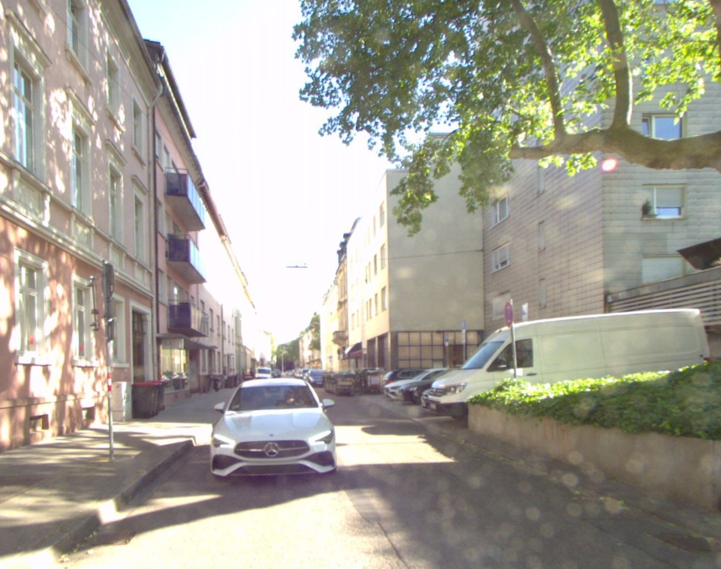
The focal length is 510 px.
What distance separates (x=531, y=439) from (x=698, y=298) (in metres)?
11.2

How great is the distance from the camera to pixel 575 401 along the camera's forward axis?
887 cm

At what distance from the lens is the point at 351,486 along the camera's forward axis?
22.7ft

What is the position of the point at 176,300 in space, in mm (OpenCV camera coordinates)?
(-8327, 664, 22084)

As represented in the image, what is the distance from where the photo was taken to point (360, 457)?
930 centimetres

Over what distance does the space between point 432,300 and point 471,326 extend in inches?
117

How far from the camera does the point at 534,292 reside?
1073 inches

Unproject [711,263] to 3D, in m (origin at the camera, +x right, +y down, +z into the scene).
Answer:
(11.33, -0.49, 18.87)

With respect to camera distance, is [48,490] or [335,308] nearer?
[48,490]

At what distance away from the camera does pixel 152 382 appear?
676 inches

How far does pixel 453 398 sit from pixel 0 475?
9792 mm

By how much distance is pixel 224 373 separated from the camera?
38.5 meters

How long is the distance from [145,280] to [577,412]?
566 inches

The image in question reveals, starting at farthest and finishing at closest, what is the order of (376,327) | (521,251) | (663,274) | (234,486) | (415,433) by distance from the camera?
(376,327) → (521,251) → (663,274) → (415,433) → (234,486)

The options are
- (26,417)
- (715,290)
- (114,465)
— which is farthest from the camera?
(715,290)

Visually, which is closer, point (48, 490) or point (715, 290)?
point (48, 490)

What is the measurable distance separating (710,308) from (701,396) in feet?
36.6

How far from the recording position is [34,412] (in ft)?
28.3

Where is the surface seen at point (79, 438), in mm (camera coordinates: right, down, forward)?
(-6230, 3324, 10090)

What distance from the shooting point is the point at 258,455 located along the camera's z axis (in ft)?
21.2

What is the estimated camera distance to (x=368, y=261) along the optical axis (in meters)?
40.8

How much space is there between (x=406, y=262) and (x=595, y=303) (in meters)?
13.1

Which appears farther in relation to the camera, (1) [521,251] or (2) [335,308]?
(2) [335,308]
